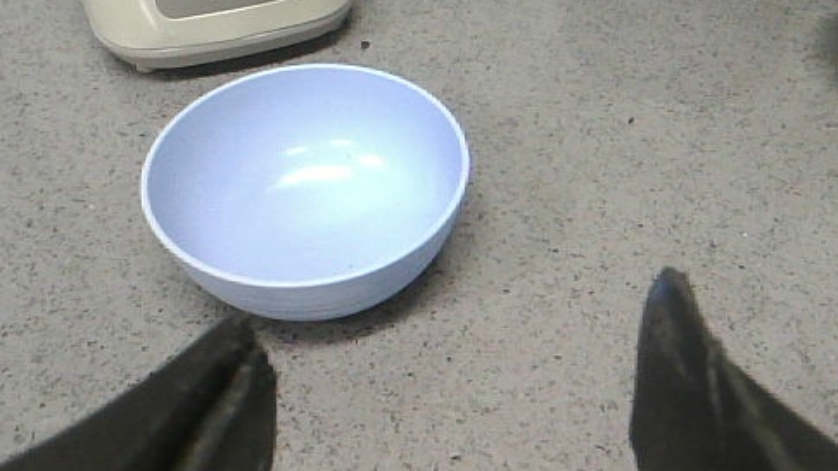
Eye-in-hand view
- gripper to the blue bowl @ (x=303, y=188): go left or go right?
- Left for the blue bowl @ (x=303, y=188).
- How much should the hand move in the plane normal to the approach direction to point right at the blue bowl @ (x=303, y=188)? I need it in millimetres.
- It's 75 mm to the left and 67 mm down.
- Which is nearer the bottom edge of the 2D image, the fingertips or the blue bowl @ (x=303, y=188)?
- The fingertips are nearer the bottom of the 2D image than the blue bowl @ (x=303, y=188).
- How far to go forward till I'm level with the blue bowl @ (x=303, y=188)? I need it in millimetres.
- Around 281 mm to go.
